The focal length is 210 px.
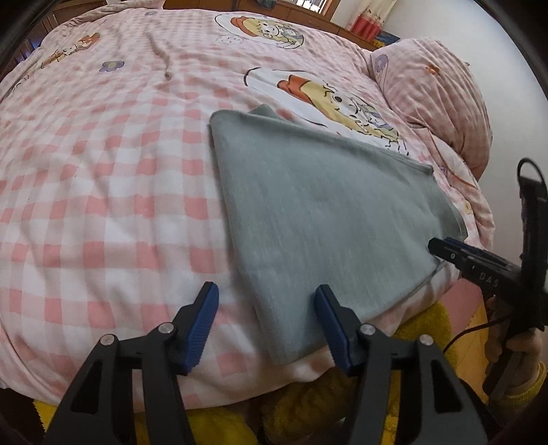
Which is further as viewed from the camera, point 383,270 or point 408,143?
point 408,143

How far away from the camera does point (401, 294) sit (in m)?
0.140

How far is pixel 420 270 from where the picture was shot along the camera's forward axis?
0.518 feet

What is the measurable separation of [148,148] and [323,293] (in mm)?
161

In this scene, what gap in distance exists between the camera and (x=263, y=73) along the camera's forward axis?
0.298 meters

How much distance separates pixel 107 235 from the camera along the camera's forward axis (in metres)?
0.100

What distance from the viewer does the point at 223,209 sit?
0.132m

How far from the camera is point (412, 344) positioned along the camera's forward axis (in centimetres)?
6.2

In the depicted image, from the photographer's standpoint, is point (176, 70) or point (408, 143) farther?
point (408, 143)

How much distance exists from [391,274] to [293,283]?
8.9 centimetres

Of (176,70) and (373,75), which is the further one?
(373,75)

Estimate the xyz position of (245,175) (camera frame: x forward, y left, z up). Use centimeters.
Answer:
(14.3, 1.4, 4.1)

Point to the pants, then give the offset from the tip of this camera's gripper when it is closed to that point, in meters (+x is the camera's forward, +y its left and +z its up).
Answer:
(321, 219), offset (0.015, -0.040, 0.045)

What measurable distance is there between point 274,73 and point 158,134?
0.294 meters

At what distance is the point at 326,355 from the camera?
0.120 m

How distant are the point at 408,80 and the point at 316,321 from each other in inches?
28.03

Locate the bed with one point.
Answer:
(102, 177)

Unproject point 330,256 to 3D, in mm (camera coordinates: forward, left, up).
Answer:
(135, -43, -15)

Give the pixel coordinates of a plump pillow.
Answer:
(441,102)

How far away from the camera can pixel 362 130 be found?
0.944ft
